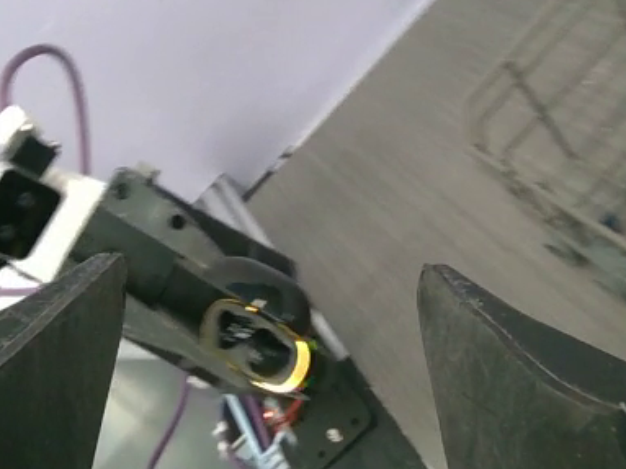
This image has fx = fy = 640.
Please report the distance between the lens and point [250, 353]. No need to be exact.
24cm, roughly.
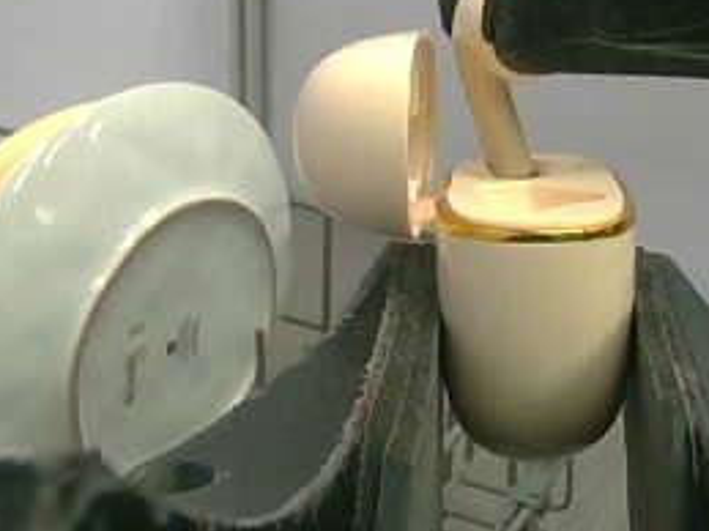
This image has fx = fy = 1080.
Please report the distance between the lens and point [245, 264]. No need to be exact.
50cm, roughly.
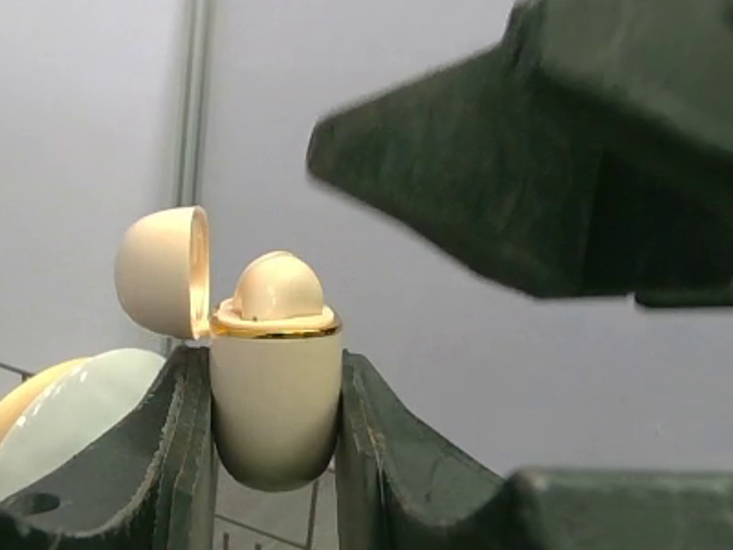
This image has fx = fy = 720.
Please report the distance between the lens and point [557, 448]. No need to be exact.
83cm, roughly.
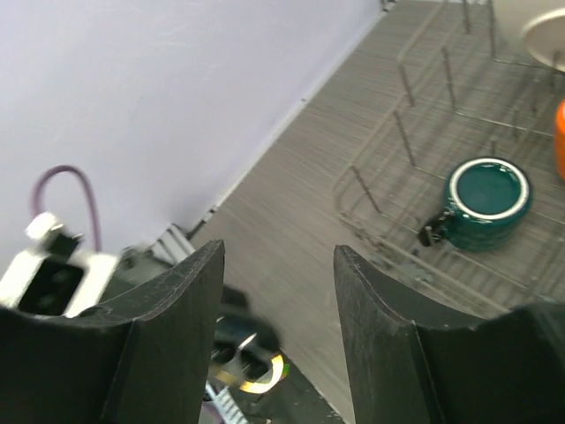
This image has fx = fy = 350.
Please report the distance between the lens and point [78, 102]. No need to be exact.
54cm, roughly.
